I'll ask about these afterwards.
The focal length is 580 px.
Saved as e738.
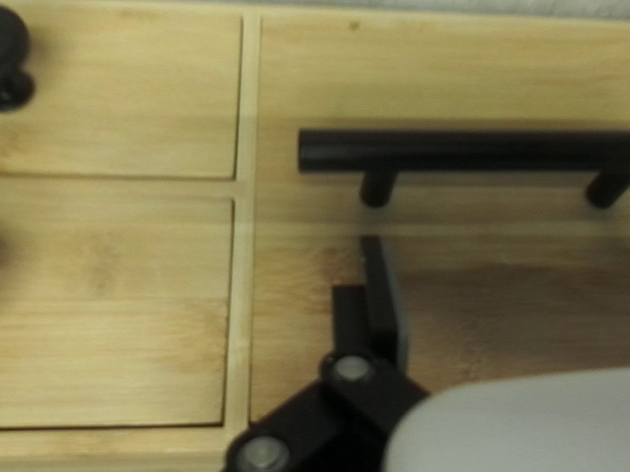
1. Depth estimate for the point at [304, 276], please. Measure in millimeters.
173
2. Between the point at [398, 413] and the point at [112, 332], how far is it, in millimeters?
100
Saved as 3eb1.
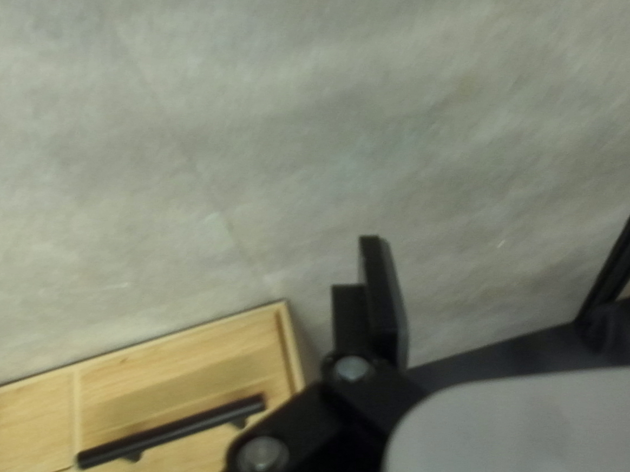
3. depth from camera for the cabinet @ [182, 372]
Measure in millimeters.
430
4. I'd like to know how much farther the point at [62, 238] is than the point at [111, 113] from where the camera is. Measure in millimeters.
69
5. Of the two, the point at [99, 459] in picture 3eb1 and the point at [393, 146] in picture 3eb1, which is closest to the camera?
point at [393, 146] in picture 3eb1
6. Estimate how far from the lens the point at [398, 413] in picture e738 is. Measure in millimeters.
94
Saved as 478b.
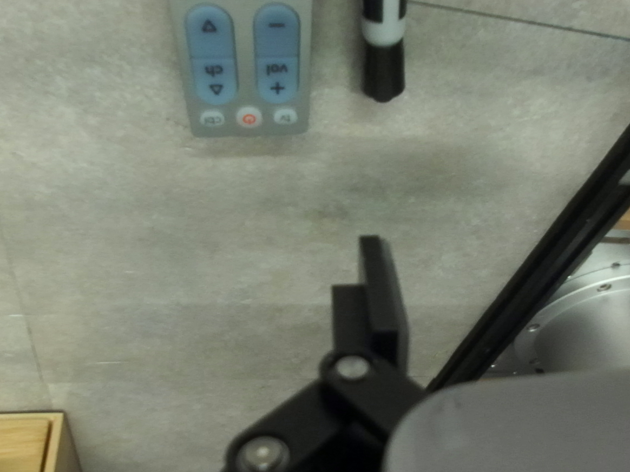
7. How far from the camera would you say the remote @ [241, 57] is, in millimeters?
208
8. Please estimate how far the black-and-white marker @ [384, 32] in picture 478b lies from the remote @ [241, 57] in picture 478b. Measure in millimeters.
52
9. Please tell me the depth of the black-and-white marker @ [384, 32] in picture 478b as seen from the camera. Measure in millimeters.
212
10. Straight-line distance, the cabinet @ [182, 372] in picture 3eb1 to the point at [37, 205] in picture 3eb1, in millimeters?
179
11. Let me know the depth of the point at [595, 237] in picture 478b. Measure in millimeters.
320
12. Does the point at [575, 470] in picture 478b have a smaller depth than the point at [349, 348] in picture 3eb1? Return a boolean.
True
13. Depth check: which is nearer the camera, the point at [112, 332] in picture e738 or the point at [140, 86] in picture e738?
point at [112, 332] in picture e738
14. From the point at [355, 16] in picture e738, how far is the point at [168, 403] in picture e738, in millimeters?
148
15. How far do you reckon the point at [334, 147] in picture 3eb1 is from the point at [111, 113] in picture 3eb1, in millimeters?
111
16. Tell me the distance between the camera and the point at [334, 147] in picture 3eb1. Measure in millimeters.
309
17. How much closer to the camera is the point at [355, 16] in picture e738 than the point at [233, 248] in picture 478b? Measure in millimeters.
107
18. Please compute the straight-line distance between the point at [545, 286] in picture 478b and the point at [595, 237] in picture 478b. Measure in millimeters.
64
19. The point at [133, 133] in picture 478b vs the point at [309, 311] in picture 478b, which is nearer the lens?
point at [133, 133] in picture 478b
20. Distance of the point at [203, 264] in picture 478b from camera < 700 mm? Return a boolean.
True
